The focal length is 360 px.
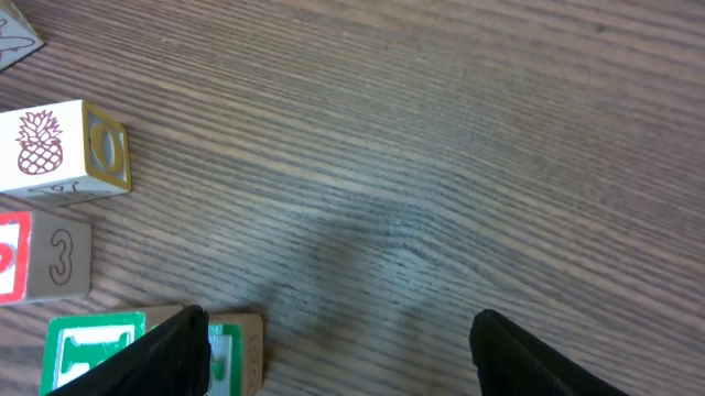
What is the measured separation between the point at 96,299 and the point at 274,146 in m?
0.094

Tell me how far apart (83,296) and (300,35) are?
0.479ft

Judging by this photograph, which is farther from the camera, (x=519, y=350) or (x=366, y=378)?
(x=366, y=378)

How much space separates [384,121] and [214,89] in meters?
0.080

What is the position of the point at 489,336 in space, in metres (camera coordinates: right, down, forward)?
(0.034, 0.033, 0.085)

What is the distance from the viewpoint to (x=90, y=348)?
10.9cm

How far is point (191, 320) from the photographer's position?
0.085 metres

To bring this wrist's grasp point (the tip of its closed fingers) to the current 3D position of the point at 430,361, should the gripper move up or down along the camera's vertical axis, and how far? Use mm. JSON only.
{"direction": "down", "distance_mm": 30}

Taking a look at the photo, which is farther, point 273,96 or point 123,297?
point 273,96

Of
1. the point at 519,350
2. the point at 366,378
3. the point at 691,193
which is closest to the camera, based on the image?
the point at 519,350

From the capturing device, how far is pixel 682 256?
152 millimetres

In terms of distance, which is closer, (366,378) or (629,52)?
(366,378)

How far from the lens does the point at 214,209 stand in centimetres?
15.1

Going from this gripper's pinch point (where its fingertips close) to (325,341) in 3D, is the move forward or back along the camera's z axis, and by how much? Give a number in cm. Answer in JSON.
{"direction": "forward", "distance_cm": 4.5}

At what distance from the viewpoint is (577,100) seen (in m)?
0.168

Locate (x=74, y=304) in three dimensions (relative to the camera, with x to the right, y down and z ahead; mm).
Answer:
(-109, 43, 140)

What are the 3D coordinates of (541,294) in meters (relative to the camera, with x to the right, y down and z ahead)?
(0.079, 0.040, 0.146)

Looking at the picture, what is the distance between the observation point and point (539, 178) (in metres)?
0.158

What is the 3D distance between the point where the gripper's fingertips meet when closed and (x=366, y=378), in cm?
5.6

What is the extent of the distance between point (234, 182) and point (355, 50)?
8.4 cm

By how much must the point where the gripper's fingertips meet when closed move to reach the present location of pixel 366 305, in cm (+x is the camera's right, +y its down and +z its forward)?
(0.7, 0.9, 4.9)

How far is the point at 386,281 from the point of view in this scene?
146 millimetres

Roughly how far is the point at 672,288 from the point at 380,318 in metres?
0.123

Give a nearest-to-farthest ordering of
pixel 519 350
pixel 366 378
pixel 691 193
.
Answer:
pixel 519 350 < pixel 366 378 < pixel 691 193

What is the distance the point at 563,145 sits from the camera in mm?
162

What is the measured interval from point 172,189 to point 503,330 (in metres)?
0.136

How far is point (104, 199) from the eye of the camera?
0.150 m
